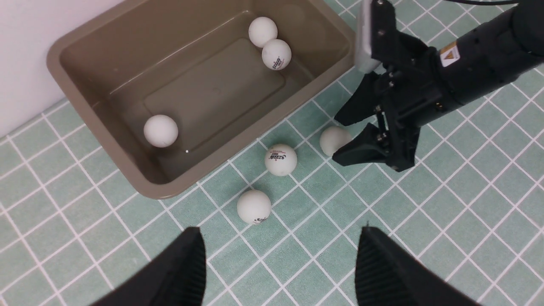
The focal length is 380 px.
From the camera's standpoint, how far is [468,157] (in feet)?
1.662

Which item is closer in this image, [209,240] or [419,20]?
[209,240]

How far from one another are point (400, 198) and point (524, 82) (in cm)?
26.8

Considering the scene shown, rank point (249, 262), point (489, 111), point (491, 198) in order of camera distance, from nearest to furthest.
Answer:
1. point (249, 262)
2. point (491, 198)
3. point (489, 111)

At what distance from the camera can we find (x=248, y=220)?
17.24 inches

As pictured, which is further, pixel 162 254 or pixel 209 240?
pixel 209 240

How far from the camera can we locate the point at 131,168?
391 millimetres

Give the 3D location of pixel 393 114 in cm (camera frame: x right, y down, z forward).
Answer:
(10.8, -3.9, 34.9)

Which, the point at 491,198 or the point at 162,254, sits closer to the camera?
the point at 162,254

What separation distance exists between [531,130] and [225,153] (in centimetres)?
42.5

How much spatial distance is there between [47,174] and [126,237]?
0.426ft

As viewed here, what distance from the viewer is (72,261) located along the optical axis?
437 mm

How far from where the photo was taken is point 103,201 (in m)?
0.463

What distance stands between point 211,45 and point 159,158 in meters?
0.183

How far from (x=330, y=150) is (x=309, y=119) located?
0.061 m

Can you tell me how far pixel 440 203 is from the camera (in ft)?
1.582

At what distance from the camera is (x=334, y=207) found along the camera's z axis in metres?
0.473

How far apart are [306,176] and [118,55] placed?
0.275m

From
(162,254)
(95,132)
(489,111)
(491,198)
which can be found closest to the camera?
(162,254)

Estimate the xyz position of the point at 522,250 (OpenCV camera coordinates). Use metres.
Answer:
(0.301, 0.112, 0.467)

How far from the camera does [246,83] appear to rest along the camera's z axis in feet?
1.746

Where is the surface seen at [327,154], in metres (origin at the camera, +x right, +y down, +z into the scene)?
(0.069, -0.004, 0.488)

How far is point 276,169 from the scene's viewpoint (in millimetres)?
457
